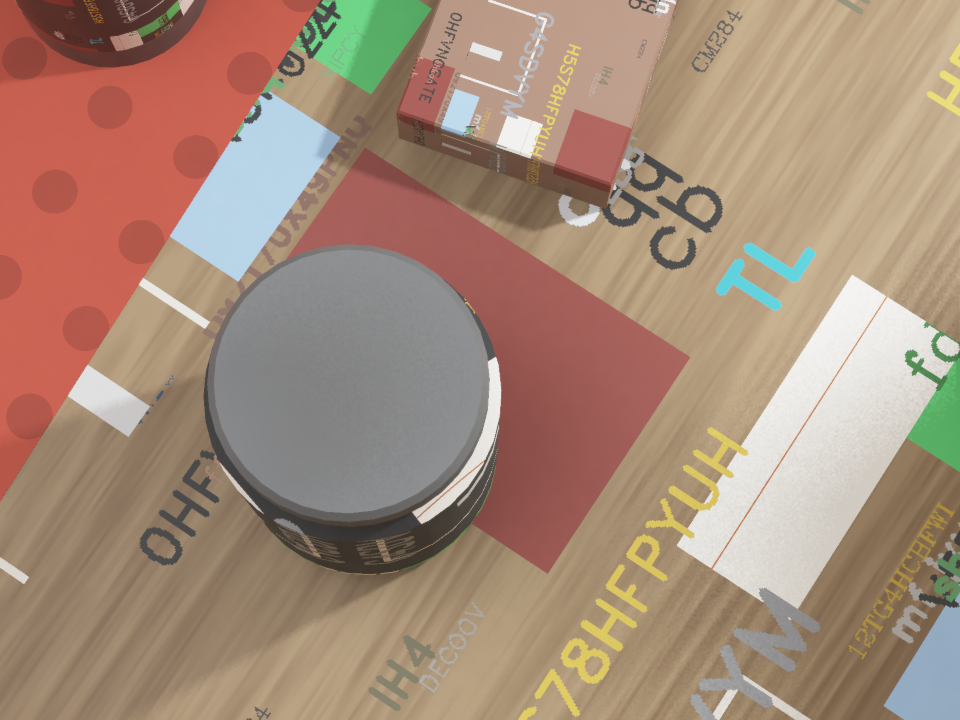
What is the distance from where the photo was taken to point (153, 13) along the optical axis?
26.12 inches

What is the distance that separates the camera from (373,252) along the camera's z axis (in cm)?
56.2

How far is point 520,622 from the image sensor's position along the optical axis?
0.659 meters

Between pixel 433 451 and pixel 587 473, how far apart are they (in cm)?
12.7

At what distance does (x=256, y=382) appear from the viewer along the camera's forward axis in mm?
555

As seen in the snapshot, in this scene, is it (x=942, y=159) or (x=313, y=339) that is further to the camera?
(x=942, y=159)

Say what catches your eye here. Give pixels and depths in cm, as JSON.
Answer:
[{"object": "jar", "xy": [356, 407], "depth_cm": 55.4}]

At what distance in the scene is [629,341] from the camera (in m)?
0.677

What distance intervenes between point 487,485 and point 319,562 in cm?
5.7

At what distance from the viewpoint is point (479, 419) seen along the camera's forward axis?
1.818 feet

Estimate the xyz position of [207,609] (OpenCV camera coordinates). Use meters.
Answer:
(-0.086, 0.079, 0.660)

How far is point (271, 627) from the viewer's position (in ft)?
2.161

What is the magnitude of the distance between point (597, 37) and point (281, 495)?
20.3 cm

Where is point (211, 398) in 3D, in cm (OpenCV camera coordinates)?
(-7.1, 1.0, 55.5)

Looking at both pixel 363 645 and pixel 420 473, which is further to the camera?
pixel 363 645

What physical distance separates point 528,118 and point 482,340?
12.6cm

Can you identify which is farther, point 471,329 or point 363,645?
point 363,645

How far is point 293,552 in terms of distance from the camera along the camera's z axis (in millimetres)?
663
